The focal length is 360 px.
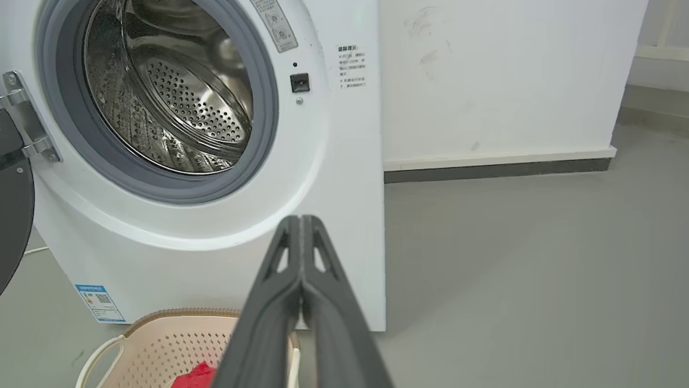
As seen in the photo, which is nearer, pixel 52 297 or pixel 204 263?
pixel 204 263

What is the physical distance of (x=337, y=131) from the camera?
0.461 meters

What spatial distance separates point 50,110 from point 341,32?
436 millimetres

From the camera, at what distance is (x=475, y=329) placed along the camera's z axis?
27.55 inches

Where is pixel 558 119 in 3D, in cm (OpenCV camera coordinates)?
(58.4, -20.4, 107.2)

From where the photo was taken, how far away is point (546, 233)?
92.4cm

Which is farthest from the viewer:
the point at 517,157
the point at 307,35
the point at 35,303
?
the point at 517,157

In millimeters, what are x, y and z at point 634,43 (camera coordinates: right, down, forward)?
(714, -371, 971)

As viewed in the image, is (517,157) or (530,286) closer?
(530,286)

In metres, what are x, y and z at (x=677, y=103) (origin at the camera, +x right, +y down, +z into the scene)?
(1.140, -0.308, 1.350)

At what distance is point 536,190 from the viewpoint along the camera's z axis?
1.082m

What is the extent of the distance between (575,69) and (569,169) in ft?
0.955

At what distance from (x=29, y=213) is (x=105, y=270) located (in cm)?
18.1

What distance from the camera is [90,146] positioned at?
1.656 ft

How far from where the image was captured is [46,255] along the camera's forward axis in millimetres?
970

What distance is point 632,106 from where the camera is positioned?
4.620 feet

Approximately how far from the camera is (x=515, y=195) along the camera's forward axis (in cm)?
107.0

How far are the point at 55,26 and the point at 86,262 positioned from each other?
408mm

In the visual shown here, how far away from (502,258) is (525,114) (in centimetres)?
44.1

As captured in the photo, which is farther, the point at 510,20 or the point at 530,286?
the point at 510,20

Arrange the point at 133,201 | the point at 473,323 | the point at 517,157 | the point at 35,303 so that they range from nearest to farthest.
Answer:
1. the point at 133,201
2. the point at 473,323
3. the point at 35,303
4. the point at 517,157

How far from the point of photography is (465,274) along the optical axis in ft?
2.704

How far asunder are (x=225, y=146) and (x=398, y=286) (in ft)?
1.759
